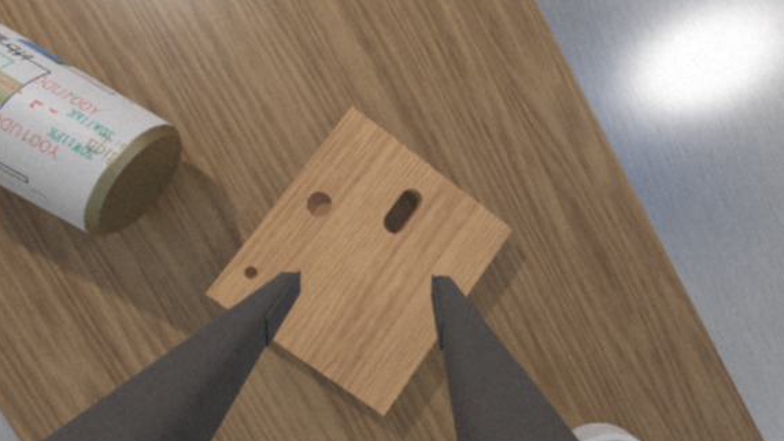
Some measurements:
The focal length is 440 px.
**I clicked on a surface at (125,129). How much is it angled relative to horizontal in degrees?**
39 deg.

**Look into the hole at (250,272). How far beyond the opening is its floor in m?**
0.005 meters.

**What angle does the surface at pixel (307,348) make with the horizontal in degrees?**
0 deg.

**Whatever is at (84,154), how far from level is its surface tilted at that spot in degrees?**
5 deg.

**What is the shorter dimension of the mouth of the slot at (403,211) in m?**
0.016 meters.

